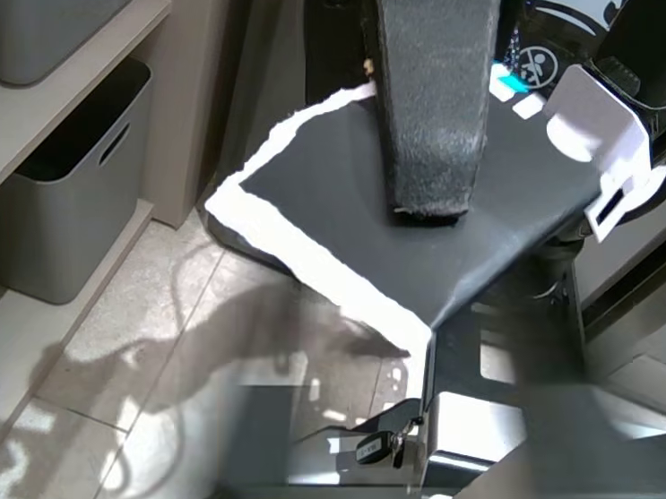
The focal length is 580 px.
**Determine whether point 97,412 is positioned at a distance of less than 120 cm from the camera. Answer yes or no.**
Yes

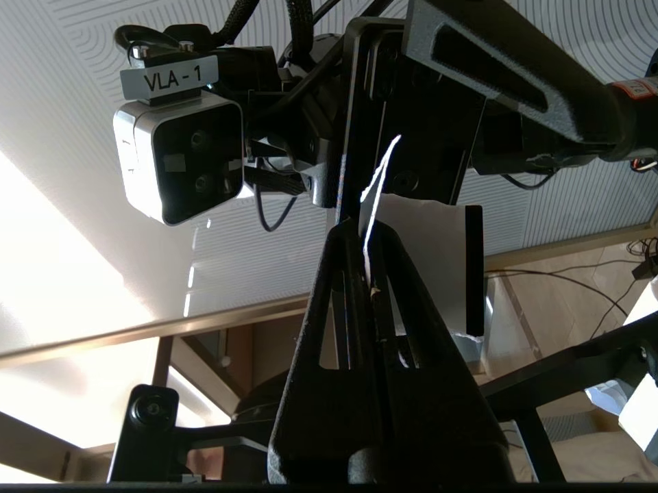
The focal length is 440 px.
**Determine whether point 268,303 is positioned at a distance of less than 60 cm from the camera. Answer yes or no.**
No

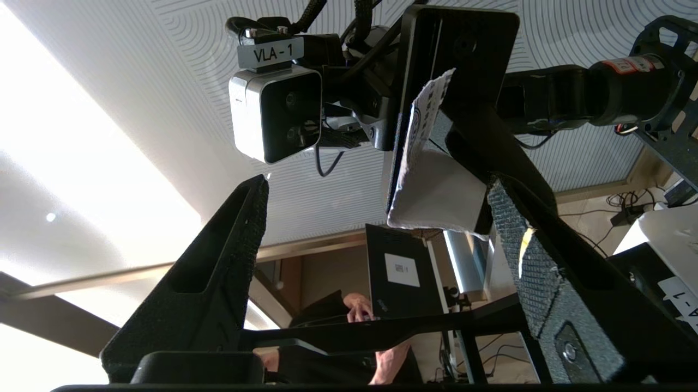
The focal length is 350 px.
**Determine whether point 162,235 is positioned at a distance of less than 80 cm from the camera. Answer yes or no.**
No

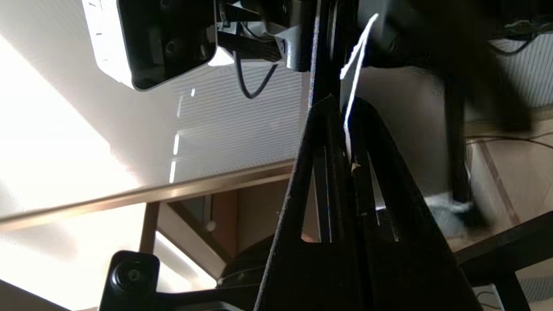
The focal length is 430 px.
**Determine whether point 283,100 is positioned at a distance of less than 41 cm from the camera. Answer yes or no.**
No

